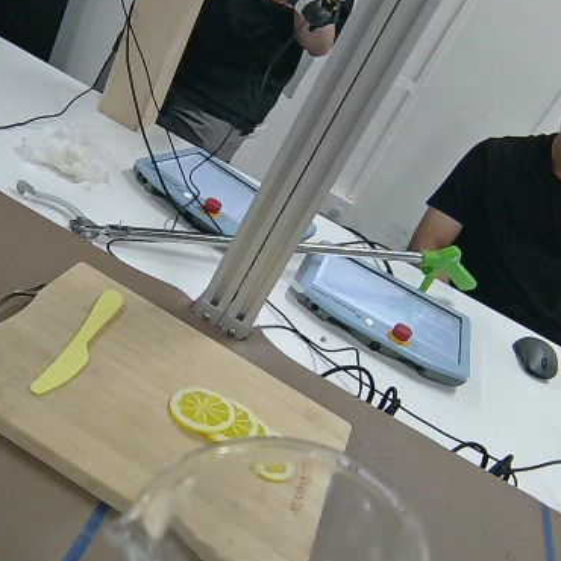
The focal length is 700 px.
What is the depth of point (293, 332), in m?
1.03
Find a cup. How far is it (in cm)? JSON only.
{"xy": [263, 543], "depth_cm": 18.6}
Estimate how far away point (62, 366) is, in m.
0.60
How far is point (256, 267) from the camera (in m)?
0.72
